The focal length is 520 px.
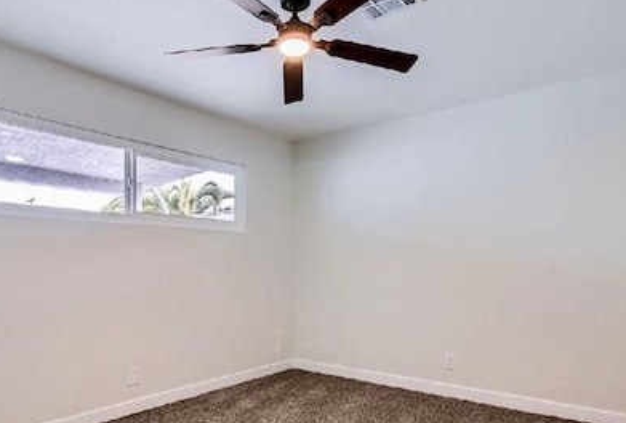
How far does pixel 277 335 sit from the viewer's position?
4.95m

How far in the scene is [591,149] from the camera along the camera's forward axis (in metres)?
3.76

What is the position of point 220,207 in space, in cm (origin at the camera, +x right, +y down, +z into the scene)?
(-81, -3, 453)

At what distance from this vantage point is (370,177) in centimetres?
477

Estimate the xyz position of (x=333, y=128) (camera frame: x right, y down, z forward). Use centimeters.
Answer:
(18, -74, 492)

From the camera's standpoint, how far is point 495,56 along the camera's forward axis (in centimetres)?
345

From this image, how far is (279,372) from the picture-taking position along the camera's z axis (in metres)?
4.87

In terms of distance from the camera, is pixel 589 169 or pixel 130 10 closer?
pixel 130 10

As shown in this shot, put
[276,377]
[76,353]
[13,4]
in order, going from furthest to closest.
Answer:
[276,377] > [76,353] > [13,4]

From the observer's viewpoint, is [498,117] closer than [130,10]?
No

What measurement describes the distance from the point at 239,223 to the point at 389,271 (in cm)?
138

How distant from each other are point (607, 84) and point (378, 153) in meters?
1.74

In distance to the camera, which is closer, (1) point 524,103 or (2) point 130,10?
(2) point 130,10

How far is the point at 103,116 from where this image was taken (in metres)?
3.57

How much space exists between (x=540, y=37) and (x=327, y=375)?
3169 mm

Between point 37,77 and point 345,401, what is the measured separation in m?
3.08

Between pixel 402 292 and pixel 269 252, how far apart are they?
4.25 ft

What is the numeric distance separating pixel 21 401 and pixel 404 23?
3.08 metres

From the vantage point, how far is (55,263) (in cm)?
317

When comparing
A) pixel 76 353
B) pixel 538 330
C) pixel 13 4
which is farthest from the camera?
pixel 538 330

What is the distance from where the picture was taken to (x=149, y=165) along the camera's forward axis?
3931 mm

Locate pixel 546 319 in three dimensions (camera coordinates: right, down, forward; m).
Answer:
(1.65, 0.78, 3.81)

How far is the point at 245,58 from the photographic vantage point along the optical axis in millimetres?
3355
